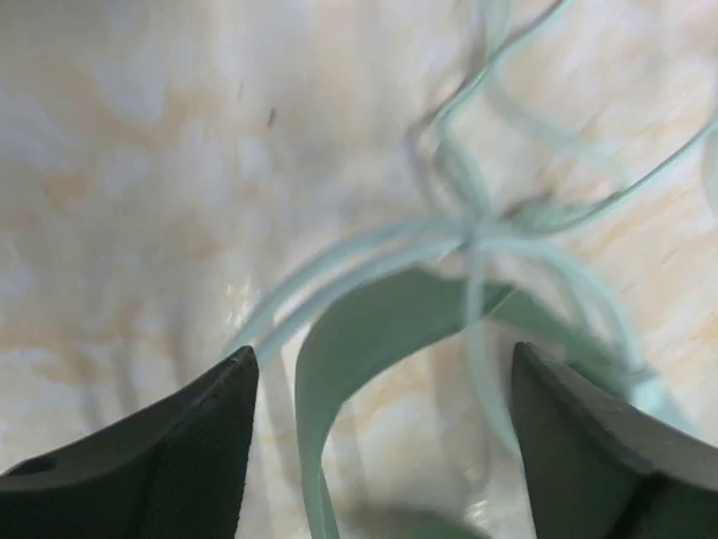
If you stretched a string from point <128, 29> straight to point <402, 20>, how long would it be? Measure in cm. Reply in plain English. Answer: In the real scene, point <128, 29> and point <402, 20> are separated by 10.7 cm, point to point.
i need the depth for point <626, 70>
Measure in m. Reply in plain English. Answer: The camera sees point <626, 70> at a depth of 0.281 m.
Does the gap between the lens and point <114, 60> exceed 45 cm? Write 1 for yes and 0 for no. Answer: 0
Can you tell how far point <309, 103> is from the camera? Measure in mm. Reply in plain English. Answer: In camera coordinates, point <309, 103> has a depth of 243 mm.
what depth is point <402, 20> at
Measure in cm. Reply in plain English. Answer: Point <402, 20> has a depth from the camera of 24.6 cm.
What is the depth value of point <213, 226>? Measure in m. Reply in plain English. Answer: The depth of point <213, 226> is 0.244 m.
